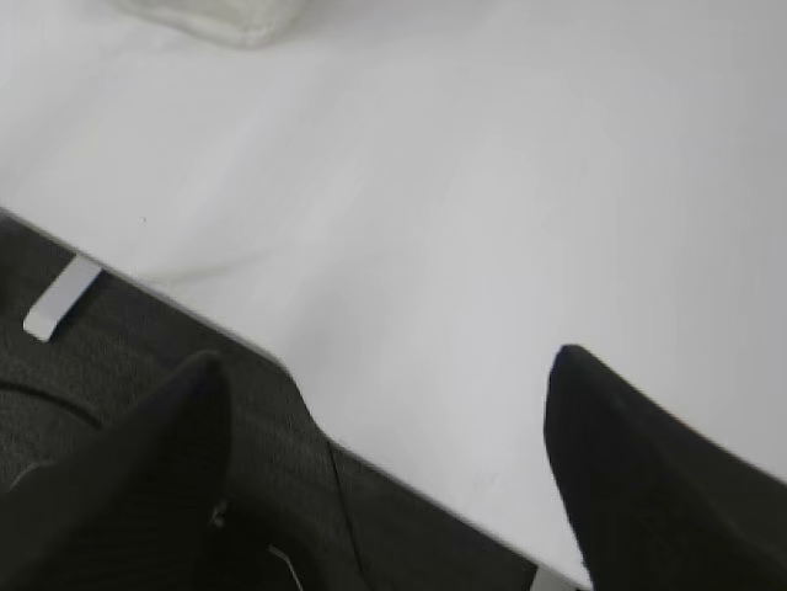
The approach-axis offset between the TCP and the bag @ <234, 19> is 38.5 cm.
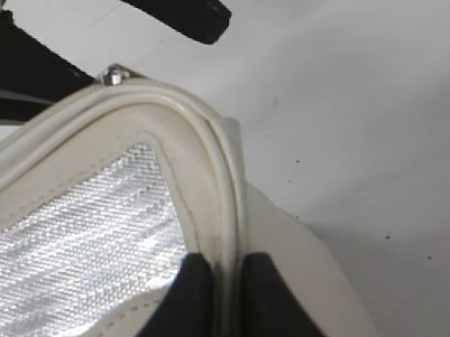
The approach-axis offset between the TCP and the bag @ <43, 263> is 2.5 cm.
